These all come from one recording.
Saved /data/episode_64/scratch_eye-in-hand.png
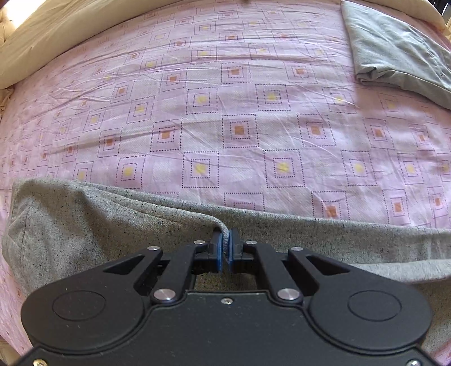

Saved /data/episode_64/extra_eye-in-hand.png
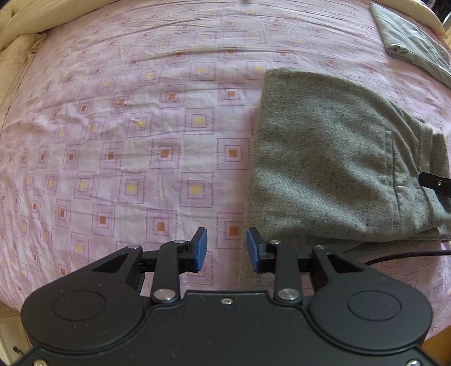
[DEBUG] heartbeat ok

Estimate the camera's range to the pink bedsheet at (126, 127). 26.2 centimeters
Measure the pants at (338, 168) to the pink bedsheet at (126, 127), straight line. 26.9 centimeters
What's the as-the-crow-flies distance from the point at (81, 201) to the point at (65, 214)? 3.7 centimeters
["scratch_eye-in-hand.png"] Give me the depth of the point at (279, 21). 26.8 centimeters
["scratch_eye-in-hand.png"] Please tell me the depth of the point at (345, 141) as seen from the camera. 19.8 centimeters
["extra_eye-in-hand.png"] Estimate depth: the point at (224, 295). 6.2 centimeters
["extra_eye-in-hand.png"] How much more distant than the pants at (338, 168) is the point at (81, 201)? 5.1 centimeters
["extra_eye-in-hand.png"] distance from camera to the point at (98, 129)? 26.5 centimeters
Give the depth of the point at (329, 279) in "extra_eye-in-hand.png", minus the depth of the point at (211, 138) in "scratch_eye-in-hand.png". -15.4 centimeters
